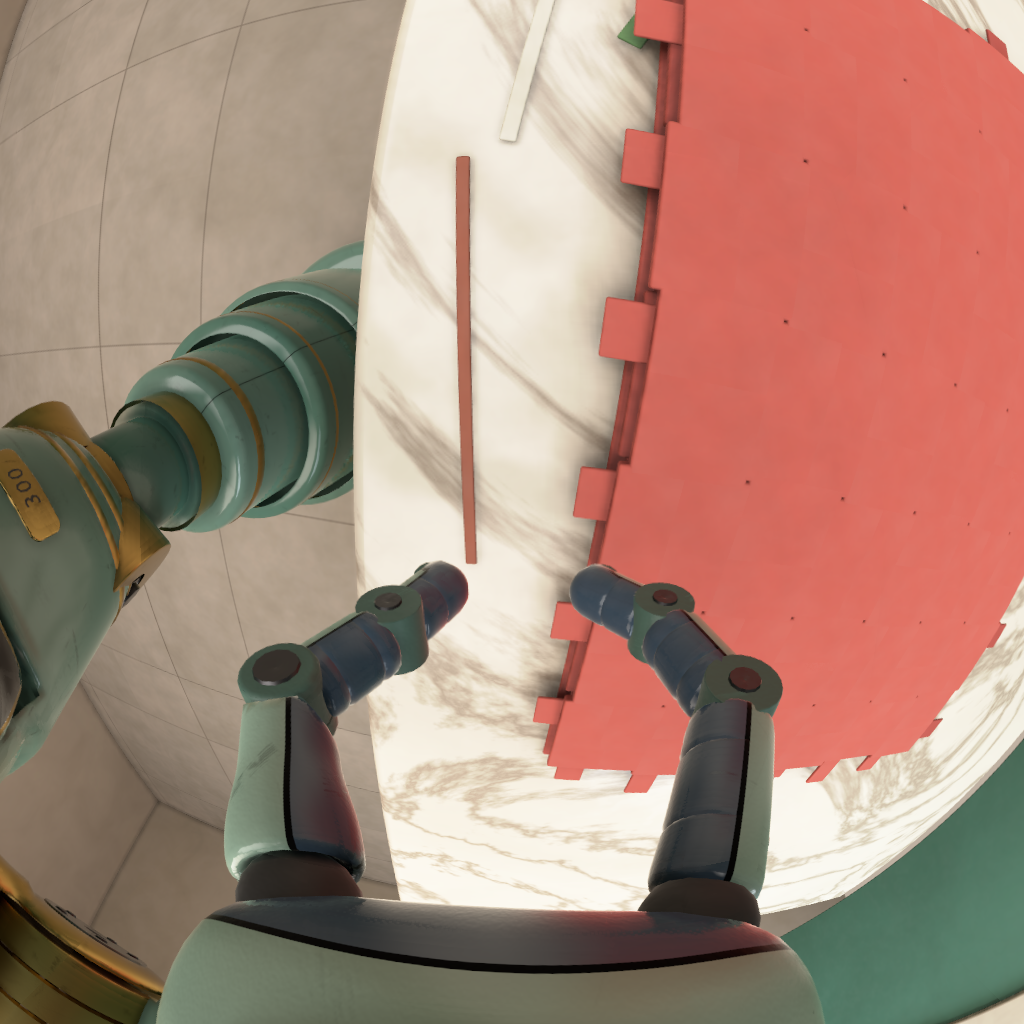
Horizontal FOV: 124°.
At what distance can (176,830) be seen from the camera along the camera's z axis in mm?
2243

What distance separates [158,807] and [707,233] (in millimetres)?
4191

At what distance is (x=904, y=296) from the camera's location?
19.4 centimetres

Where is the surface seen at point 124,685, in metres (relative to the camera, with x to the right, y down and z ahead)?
(-1.948, 0.872, 1.707)

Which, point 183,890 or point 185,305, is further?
point 183,890

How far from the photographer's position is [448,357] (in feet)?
0.87

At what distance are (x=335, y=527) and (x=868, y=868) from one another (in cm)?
158.0

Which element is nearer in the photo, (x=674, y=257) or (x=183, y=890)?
(x=674, y=257)

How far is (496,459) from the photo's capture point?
29.2 centimetres

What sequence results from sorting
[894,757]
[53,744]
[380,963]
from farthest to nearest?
[53,744] > [894,757] > [380,963]

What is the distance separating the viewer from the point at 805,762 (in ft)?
1.24

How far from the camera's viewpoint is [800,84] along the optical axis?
0.15 meters

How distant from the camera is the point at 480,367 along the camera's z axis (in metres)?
0.27

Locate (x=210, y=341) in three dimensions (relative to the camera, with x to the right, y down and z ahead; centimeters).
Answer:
(-38.1, -21.6, 48.8)

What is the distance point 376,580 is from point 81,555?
8.21 inches

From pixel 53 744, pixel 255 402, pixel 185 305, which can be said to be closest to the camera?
pixel 255 402

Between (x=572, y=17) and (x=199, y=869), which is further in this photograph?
(x=199, y=869)

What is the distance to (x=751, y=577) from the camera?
0.931 feet

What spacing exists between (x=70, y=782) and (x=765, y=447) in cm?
344.3

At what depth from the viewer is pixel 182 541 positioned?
1260 millimetres

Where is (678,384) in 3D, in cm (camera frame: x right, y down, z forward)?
(8.9, -6.8, 23.5)

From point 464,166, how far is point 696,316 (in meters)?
0.15

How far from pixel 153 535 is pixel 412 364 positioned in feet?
0.69
